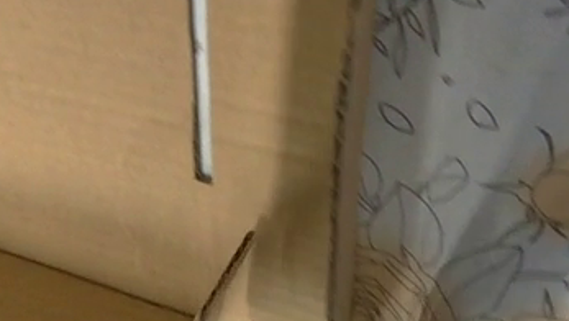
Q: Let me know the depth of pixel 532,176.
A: 121 millimeters from the camera.
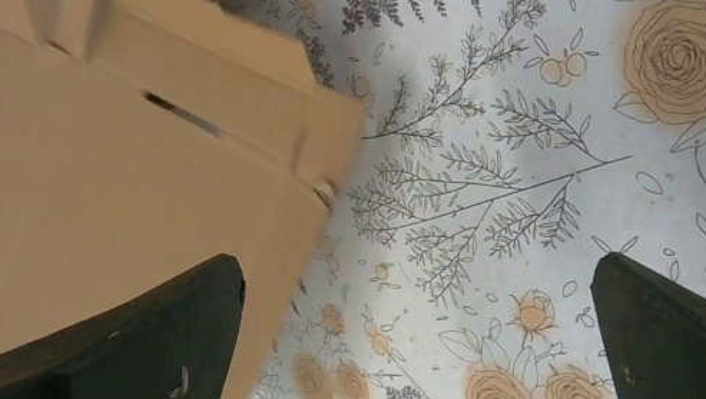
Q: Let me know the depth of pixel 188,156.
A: 286 millimeters from the camera.
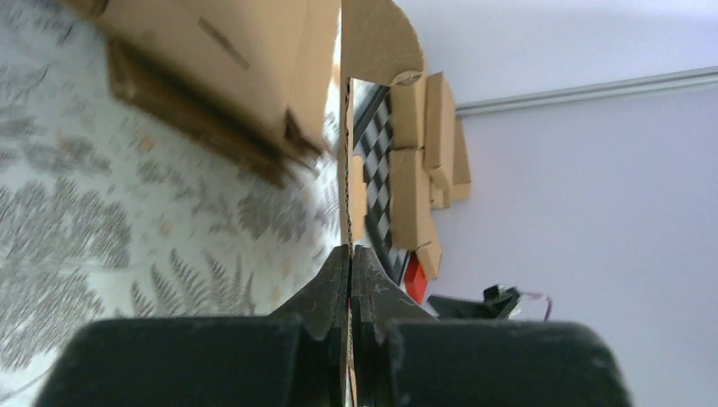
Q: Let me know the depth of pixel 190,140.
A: 305 millimeters from the camera.
